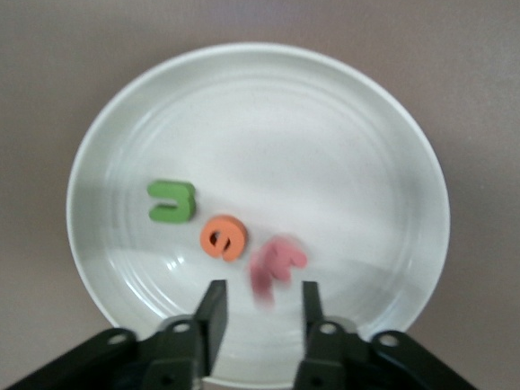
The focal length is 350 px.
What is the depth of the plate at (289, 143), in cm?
18.5
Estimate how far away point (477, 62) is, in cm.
17.8
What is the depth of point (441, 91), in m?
0.183
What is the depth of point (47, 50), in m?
0.177
